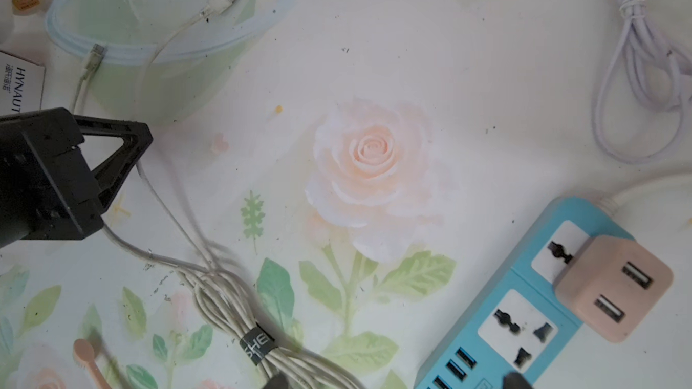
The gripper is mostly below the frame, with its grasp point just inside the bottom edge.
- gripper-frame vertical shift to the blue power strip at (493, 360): 8.9 cm down.
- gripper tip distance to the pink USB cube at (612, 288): 11.5 cm.
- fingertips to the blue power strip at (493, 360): 13.4 cm.
